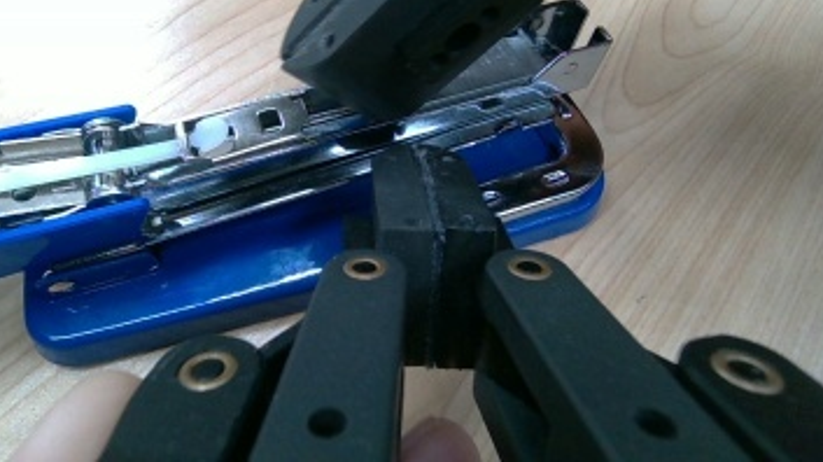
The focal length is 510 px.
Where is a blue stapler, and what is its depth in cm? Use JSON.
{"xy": [166, 225], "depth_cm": 9.7}
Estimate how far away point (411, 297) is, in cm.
6.4
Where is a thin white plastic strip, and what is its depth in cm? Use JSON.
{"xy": [15, 176], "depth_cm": 9.0}
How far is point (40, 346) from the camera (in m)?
0.10
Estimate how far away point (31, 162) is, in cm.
9.3
